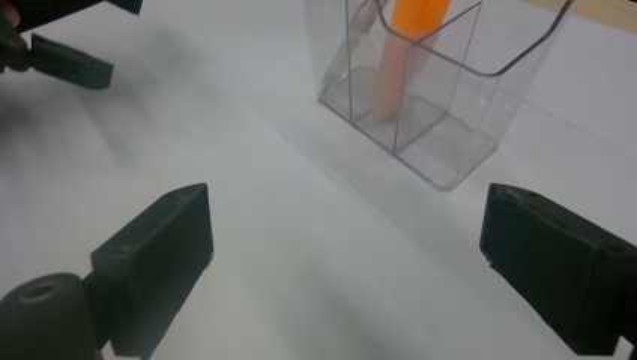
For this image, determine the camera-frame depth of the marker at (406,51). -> 15.4 cm
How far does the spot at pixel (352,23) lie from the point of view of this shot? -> 17.3 cm
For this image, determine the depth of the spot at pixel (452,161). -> 18.2 cm
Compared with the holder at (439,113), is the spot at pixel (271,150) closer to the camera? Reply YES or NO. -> NO
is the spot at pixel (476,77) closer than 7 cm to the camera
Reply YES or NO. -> NO
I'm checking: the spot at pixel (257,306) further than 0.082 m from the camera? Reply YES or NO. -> YES
